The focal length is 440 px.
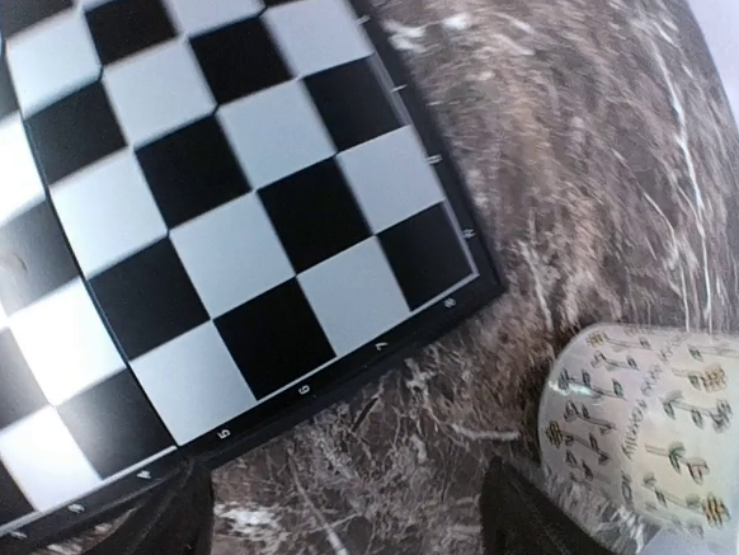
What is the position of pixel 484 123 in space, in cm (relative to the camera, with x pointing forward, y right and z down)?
(19.1, 5.4, -7.2)

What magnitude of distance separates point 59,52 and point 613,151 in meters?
0.280

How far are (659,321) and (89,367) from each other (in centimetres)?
30.8

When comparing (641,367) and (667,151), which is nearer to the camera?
(641,367)

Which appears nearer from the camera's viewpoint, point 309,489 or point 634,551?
point 634,551

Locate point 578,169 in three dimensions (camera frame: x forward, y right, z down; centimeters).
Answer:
(21.4, 11.4, -5.8)

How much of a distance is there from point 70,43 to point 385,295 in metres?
0.148

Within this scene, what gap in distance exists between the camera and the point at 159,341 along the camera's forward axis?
128 mm

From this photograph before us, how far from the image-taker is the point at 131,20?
0.121 meters

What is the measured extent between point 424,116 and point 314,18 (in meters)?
0.058

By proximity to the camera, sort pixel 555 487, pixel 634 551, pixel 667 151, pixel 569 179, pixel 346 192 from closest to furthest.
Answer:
pixel 634 551 < pixel 555 487 < pixel 346 192 < pixel 569 179 < pixel 667 151

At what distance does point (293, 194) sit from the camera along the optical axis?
0.471 ft

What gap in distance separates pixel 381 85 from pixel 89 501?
0.614ft

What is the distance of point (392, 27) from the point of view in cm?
17.5

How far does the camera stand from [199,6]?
13.0cm

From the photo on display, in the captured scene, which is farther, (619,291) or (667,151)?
(667,151)

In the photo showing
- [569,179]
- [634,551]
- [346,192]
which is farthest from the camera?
[569,179]

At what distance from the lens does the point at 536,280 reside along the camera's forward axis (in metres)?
0.202

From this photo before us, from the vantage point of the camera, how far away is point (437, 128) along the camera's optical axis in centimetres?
16.4

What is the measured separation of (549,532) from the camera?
0.237 feet

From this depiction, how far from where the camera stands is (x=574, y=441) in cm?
17.1

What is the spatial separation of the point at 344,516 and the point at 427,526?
43 millimetres

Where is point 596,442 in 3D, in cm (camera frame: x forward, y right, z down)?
(15.9, 9.6, 7.0)
